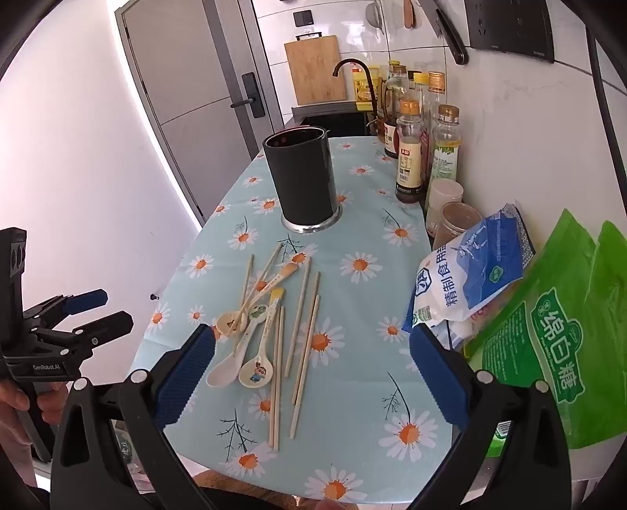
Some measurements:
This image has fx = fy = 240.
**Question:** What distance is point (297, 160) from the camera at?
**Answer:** 13 inches.

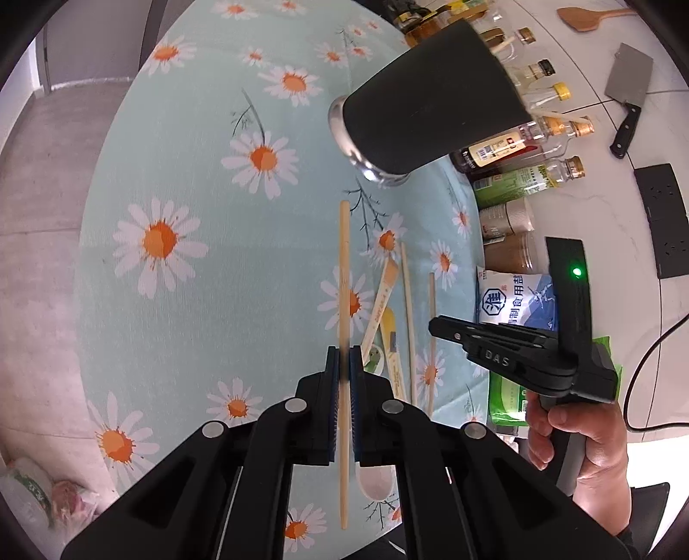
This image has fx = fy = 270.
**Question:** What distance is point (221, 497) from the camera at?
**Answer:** 2 inches.

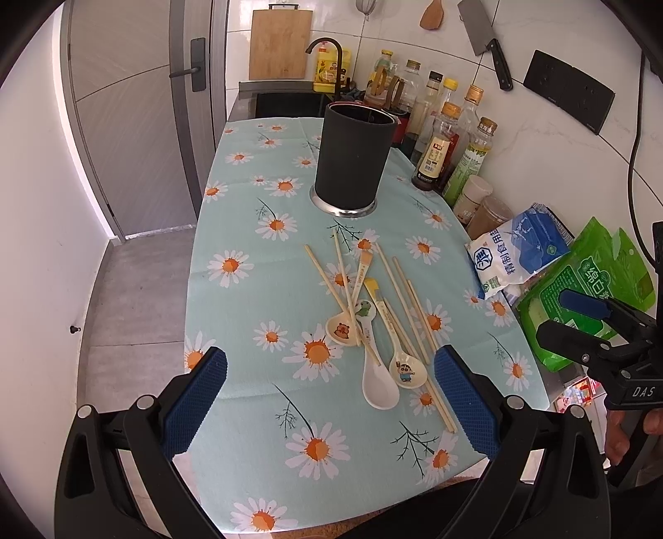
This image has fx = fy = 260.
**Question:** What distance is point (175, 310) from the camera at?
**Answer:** 46 inches.

